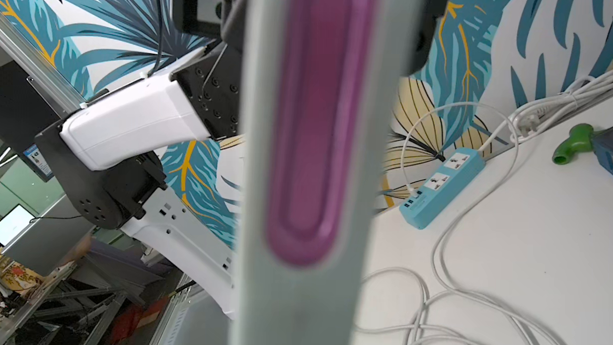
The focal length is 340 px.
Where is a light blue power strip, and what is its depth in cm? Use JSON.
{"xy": [462, 166], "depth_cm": 58.5}
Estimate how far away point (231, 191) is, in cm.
79.4
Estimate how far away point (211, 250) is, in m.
0.45
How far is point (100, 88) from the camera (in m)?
0.70
